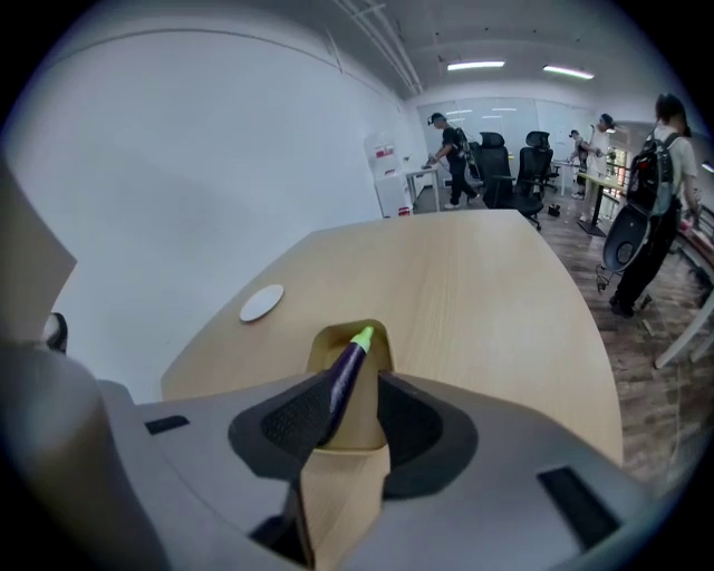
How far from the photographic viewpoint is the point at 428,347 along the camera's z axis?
0.216 metres

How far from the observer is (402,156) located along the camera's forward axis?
2243 mm

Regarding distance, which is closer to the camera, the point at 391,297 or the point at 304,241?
the point at 391,297

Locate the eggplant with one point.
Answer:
(344, 375)

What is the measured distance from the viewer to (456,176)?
216.8 centimetres

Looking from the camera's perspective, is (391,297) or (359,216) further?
(359,216)

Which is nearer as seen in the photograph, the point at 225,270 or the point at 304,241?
the point at 225,270

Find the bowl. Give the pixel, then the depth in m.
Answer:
(376, 337), 0.247 m

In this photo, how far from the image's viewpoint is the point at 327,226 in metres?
1.052

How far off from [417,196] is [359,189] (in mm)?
2717

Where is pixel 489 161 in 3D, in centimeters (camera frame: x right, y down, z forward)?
(125.2, -119.4, 113.5)

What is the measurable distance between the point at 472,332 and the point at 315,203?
1.018 meters

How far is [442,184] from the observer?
3.605 meters

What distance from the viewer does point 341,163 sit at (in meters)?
1.117

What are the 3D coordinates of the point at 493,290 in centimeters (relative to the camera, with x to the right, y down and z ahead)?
(23.5, 0.8, 24.5)

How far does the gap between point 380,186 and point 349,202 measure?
0.572 meters

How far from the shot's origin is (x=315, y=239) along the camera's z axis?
2.604ft

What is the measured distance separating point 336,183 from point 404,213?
704mm

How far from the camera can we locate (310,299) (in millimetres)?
396
